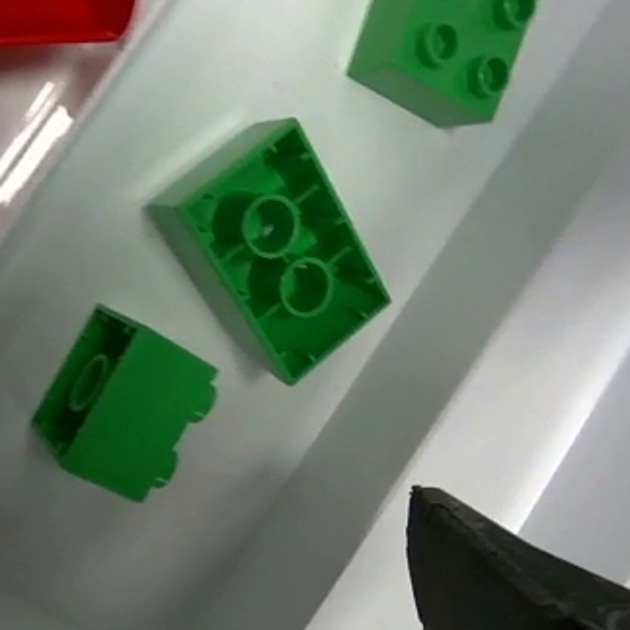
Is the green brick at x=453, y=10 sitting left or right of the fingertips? Looks like right.
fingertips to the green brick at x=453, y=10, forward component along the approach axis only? That'd be 92 millimetres.
